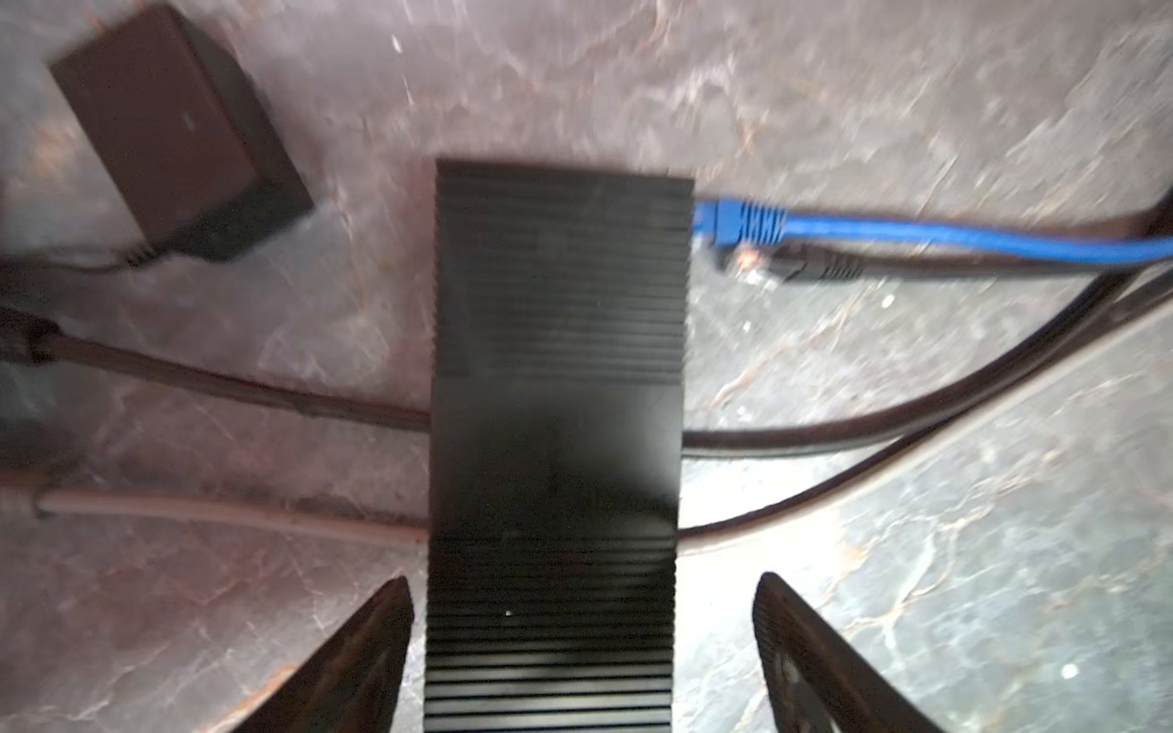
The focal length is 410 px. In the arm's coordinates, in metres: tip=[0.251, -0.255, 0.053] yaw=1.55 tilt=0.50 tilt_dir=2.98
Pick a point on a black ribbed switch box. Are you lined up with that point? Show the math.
Black ribbed switch box: pixel (558, 286)
Where the gripper would land: (574, 573)
Gap right in the picture ≈ -0.003 m
Gap up in the picture ≈ 0.070 m
Picture right, in the arm's axes = (cos(yaw), sin(yaw)) = (cos(1.55), sin(1.55)) = (0.021, 1.000)
Picture up, in the arm's axes = (-sin(yaw), cos(yaw)) = (-1.000, 0.021)
Move = gap right * picture right + gap up * picture up = -0.003 * (0.021, 1.000) + 0.070 * (-1.000, 0.021) = (-0.070, -0.002) m
Goal = tip + move = (0.251, -0.255) + (-0.070, -0.002) = (0.181, -0.257) m
Length of the move = sqrt((-0.070)^2 + (-0.002)^2) = 0.070 m
Lined up (within 0.02 m)? 0.070 >= 0.02, so no
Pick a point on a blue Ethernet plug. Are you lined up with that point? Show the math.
Blue Ethernet plug: pixel (743, 222)
Where the gripper would land: (574, 573)
Gap right in the picture ≈ 0.056 m
Gap up in the picture ≈ 0.095 m
Picture right, in the arm's axes = (cos(yaw), sin(yaw)) = (cos(1.55), sin(1.55)) = (0.021, 1.000)
Picture up, in the arm's axes = (-sin(yaw), cos(yaw)) = (-1.000, 0.021)
Move = gap right * picture right + gap up * picture up = 0.056 * (0.021, 1.000) + 0.095 * (-1.000, 0.021) = (-0.094, 0.058) m
Goal = tip + move = (0.251, -0.255) + (-0.094, 0.058) = (0.157, -0.197) m
Length of the move = sqrt((-0.094)^2 + 0.058^2) = 0.110 m
Lined up (within 0.02 m)? 0.110 >= 0.02, so no
